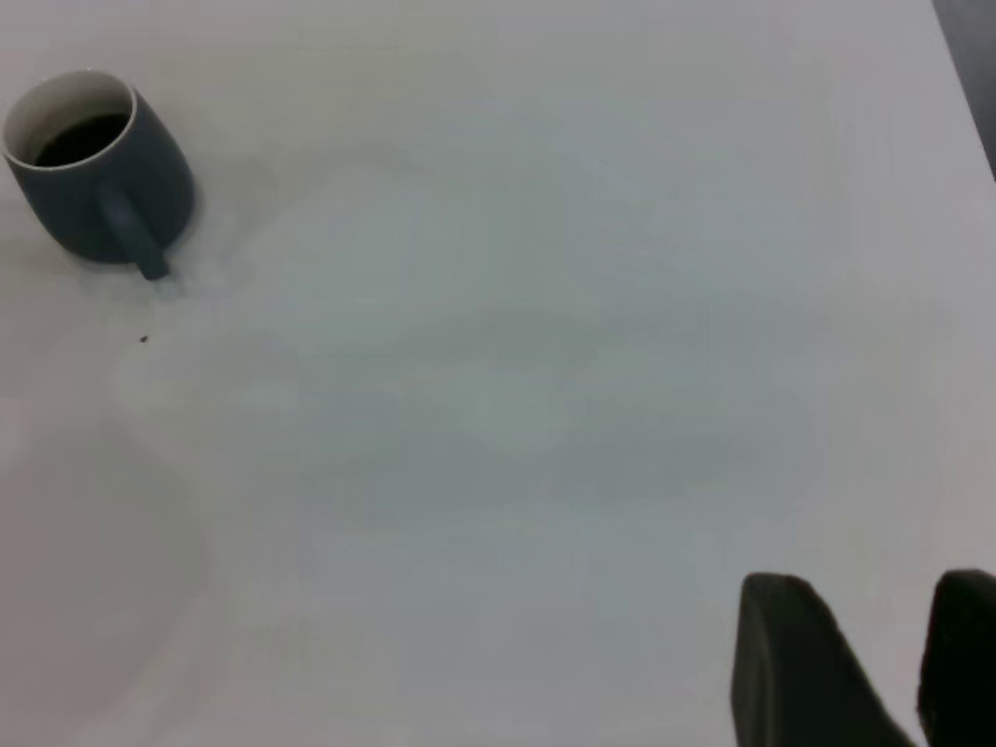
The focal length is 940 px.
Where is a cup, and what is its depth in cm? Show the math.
Pixel: (98, 165)
Opposite edges: (41, 220), (170, 133)
Size in pixels = sqrt((170 - 41)^2 + (220 - 133)^2) = 156 px
Real size: about 9.0 cm
Distance from the camera = focal length * real size / size in pixels = 940 * 9.0 / 156 = 54.2 cm
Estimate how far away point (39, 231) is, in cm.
61.3
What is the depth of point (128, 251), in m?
0.558
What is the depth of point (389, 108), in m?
0.656
